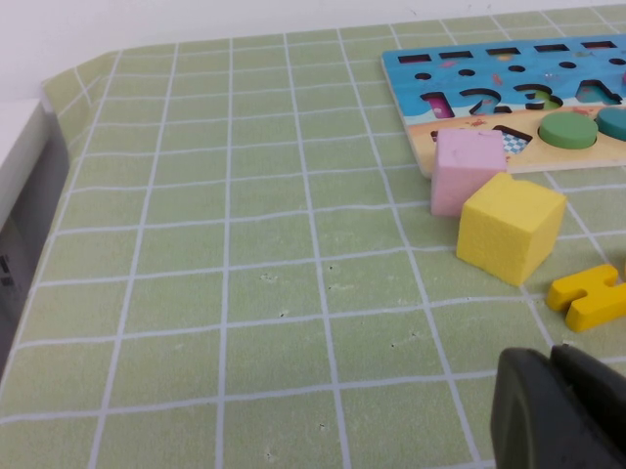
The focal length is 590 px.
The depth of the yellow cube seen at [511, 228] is 28.6 cm.
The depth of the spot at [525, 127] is 41.4 cm.
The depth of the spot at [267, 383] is 26.2 cm.
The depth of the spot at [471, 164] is 32.2 cm.
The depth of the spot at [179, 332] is 28.8 cm.
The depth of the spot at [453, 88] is 46.5 cm.
